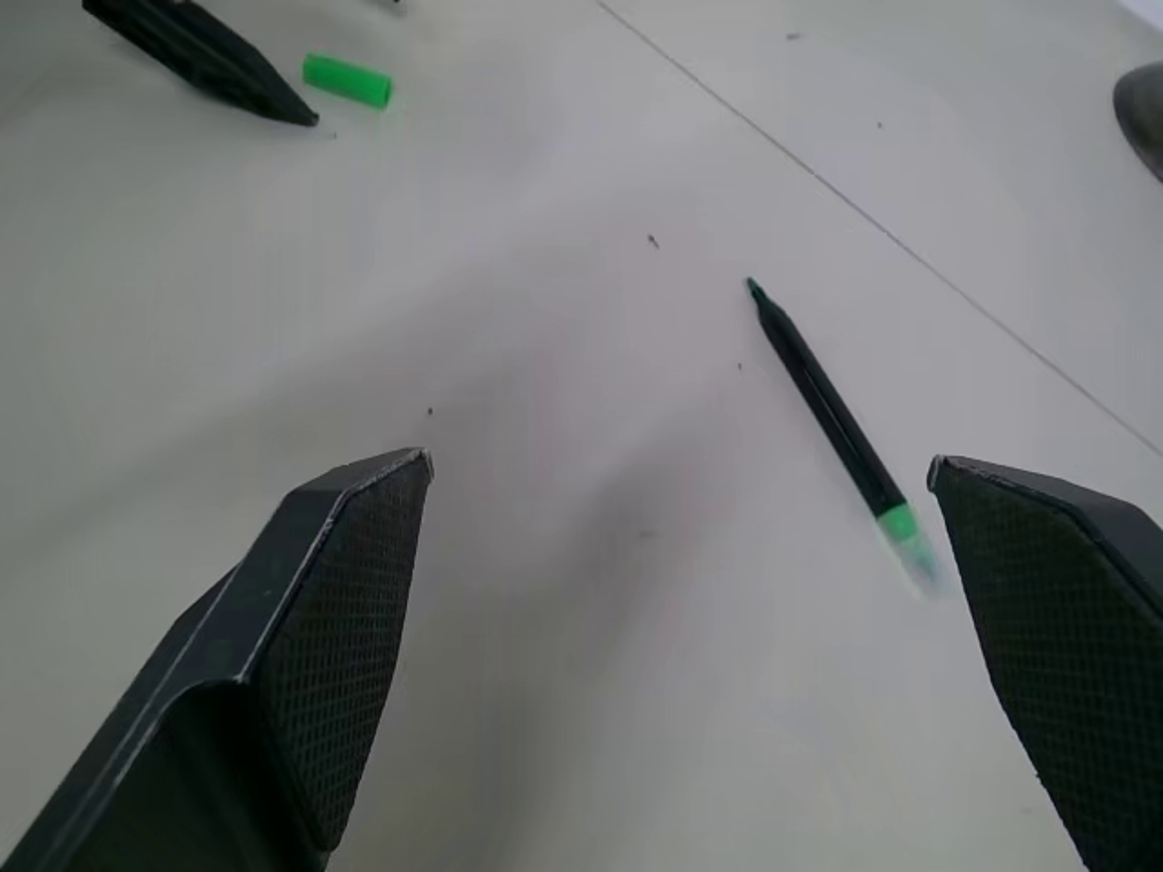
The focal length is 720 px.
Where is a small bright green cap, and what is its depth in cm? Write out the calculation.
Location: (329, 73)
Opposite edges: (304, 65), (389, 94)
Apparent size = √((389 − 304)² + (94 − 65)²) = 90 px
Real size ≈ 3.5 cm
Distance = focal length × real size ÷ apparent size = 720 × 3.5 ÷ 90 = 28.0 cm
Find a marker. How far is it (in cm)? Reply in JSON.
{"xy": [874, 482], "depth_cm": 25.0}
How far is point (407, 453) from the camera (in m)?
0.102
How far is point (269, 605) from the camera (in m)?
0.061
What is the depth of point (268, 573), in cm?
6.5
